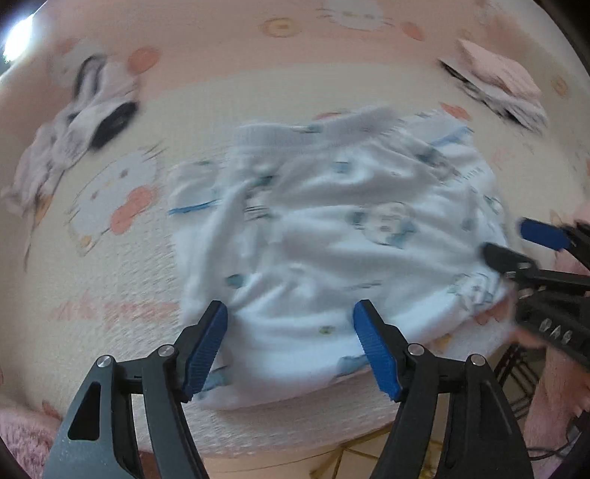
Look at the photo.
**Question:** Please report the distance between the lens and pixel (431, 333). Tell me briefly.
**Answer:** Seen from the camera, pixel (431, 333) lies at a depth of 10.7 cm.

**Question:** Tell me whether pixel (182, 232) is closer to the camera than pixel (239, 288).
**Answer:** no

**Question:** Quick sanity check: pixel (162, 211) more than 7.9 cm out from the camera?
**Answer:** yes

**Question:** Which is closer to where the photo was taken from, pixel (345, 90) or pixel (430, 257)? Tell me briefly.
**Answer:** Between pixel (430, 257) and pixel (345, 90), the nearer to the camera turns out to be pixel (430, 257).

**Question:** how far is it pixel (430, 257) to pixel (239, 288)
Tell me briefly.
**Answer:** The distance from pixel (430, 257) to pixel (239, 288) is 11.5 cm.

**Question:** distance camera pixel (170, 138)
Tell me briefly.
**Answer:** Pixel (170, 138) sits 20.5 cm from the camera.

